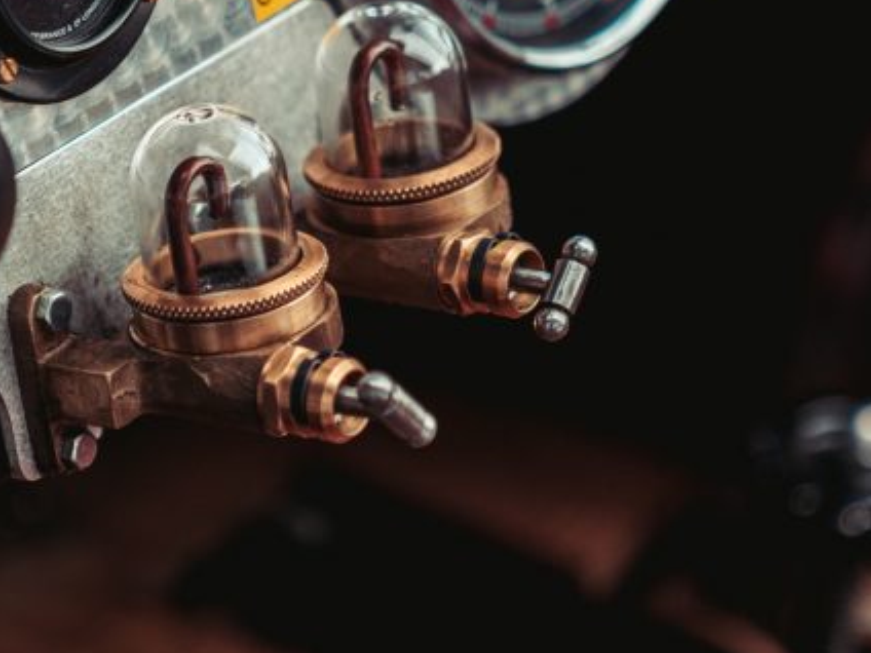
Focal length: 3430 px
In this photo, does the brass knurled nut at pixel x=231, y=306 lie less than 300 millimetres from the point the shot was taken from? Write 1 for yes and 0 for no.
0
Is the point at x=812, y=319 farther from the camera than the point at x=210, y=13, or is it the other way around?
The point at x=812, y=319
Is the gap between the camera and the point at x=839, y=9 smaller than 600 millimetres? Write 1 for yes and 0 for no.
0
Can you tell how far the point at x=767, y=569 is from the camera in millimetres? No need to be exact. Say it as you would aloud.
Nine hundred four millimetres
